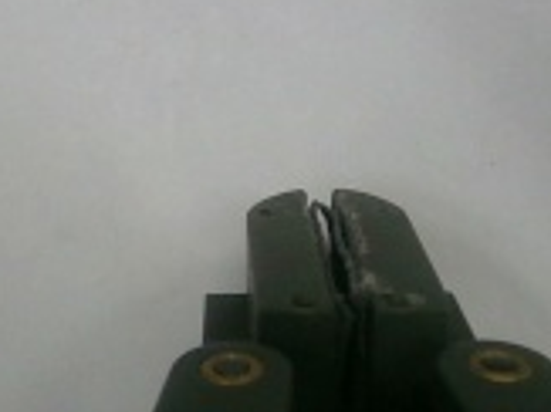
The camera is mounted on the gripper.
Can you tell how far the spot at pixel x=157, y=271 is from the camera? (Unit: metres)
0.114 m

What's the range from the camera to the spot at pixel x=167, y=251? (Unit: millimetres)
115 mm

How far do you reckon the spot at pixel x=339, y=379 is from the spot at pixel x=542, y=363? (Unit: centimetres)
2.1 cm

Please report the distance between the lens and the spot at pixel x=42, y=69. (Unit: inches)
5.0 in

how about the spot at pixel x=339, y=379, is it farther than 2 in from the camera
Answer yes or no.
Yes

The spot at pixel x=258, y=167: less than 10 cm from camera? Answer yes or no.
No

